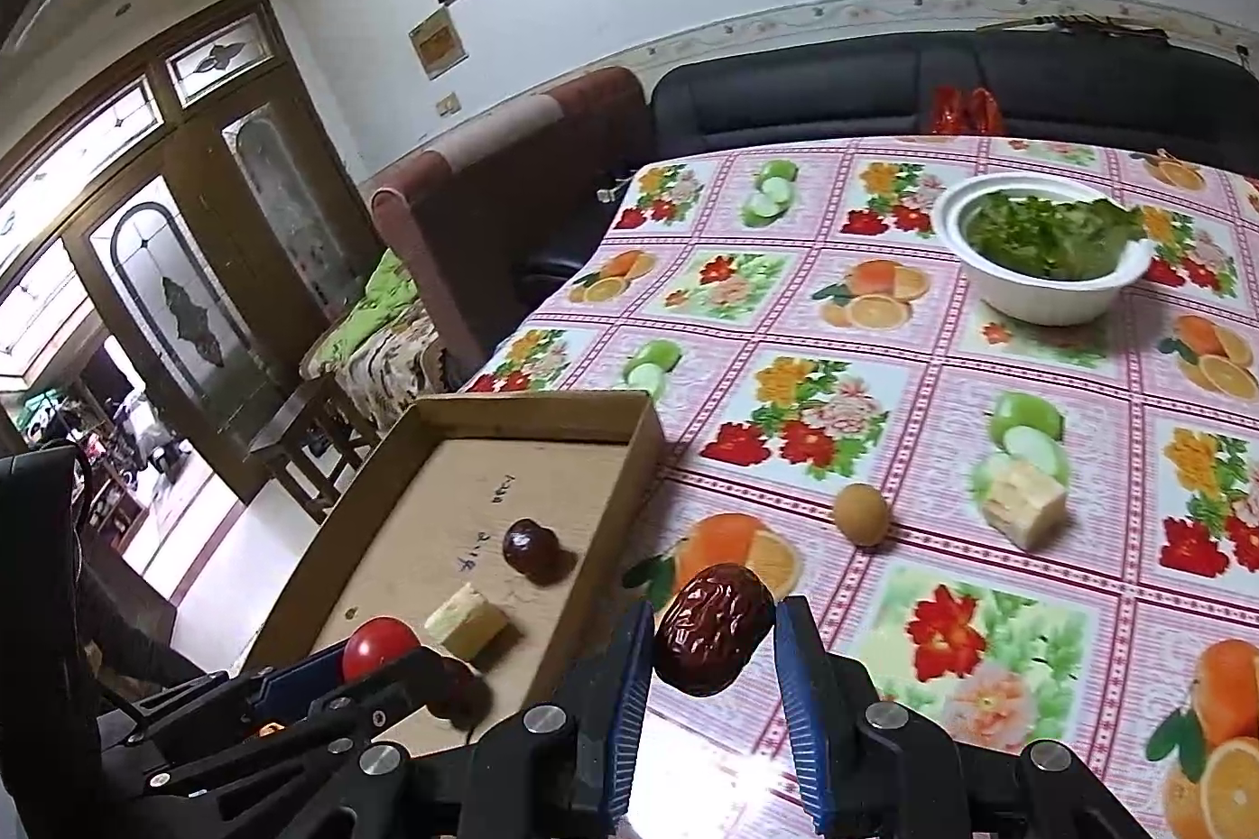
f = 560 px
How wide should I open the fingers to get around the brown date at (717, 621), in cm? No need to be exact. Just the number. 2
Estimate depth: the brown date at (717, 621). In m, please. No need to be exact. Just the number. 0.11
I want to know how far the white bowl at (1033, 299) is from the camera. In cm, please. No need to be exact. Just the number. 27
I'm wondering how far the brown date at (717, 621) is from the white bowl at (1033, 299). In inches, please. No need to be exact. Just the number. 11
